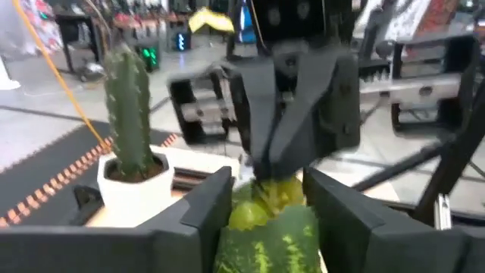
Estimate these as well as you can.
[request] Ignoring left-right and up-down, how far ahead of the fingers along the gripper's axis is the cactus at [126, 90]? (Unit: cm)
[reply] 27 centimeters
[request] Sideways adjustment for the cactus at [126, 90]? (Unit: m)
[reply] 0.19 meters to the left
